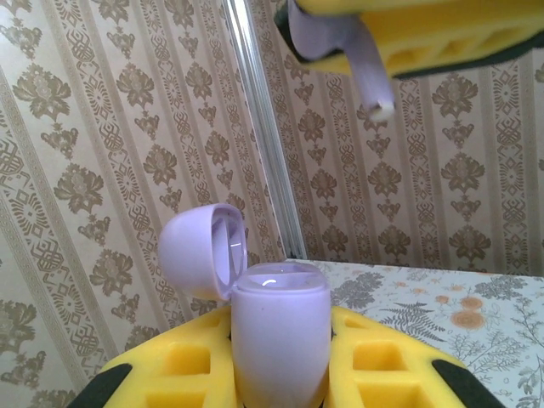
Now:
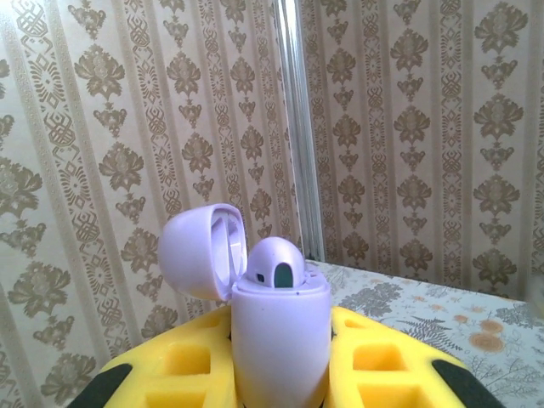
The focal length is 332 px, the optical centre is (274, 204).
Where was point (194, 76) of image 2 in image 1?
[147, 87]
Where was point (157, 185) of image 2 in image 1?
[121, 203]
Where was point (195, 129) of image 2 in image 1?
[154, 141]
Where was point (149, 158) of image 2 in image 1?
[108, 176]
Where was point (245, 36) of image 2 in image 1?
[196, 40]
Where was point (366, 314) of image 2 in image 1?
[350, 306]
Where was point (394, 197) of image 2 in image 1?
[366, 186]
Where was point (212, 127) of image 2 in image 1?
[173, 137]
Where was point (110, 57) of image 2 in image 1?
[53, 76]
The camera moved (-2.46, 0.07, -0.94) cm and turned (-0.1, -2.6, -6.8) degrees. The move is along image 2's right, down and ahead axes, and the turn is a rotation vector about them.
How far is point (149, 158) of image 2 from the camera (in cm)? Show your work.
In image 1: (108, 176)
Lens distortion: small
Without the rotation = (108, 176) rotated by (0.1, 2.6, 6.8) degrees = (131, 158)
Parallax in x = 131 - 149 = -18 px
Pixels from centre = 131 - 274 = -143 px
Depth = (focal length * move right - pixels from centre * move ahead) / parallax = (332 * (-2.46) - (-143) * (-0.94)) / (-18) = (-816.72 - 134.42) / (-18) = -951.14 / (-18) = 52.8 cm
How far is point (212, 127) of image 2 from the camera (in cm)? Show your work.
In image 1: (173, 137)
Lens distortion: small
Without the rotation = (173, 137) rotated by (0.1, 2.6, 6.8) degrees = (198, 127)
Parallax in x = 198 - 212 = -14 px
Pixels from centre = 198 - 274 = -76 px
Depth = (focal length * move right - pixels from centre * move ahead) / parallax = (332 * (-2.46) - (-76) * (-0.94)) / (-14) = (-816.72 - 71.44) / (-14) = -888.16 / (-14) = 63.4 cm
